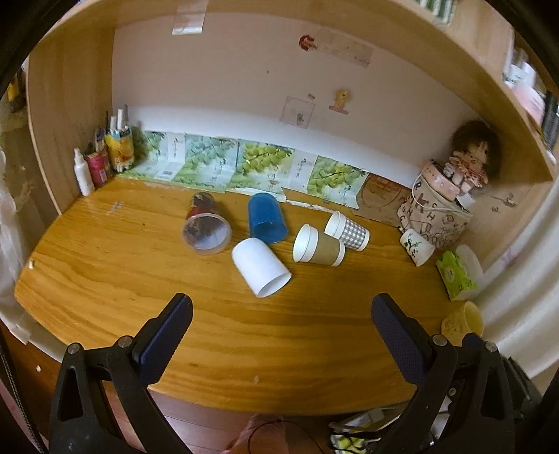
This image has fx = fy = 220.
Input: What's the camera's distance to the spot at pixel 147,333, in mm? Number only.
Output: 69
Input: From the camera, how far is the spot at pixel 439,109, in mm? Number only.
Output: 379
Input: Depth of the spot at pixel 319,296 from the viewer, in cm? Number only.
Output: 36.6
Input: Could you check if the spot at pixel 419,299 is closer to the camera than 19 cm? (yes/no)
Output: No.
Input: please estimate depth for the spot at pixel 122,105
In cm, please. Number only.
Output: 40.9
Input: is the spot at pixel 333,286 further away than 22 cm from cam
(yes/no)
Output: Yes.
